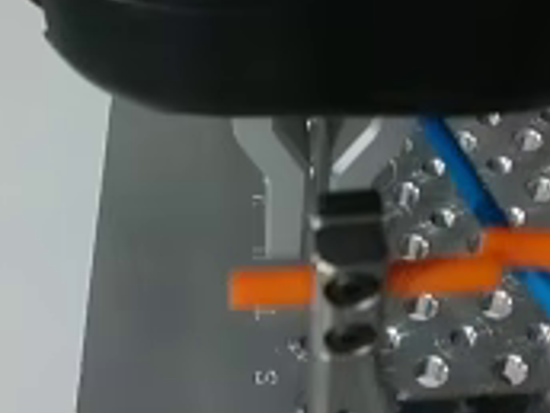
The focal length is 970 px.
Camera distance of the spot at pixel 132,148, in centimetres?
30.8 centimetres
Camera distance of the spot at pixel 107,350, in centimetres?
26.2 centimetres
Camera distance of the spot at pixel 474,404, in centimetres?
11.2 centimetres
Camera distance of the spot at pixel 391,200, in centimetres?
29.0 centimetres
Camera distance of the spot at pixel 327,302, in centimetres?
7.6 centimetres
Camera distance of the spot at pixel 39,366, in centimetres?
27.9 centimetres
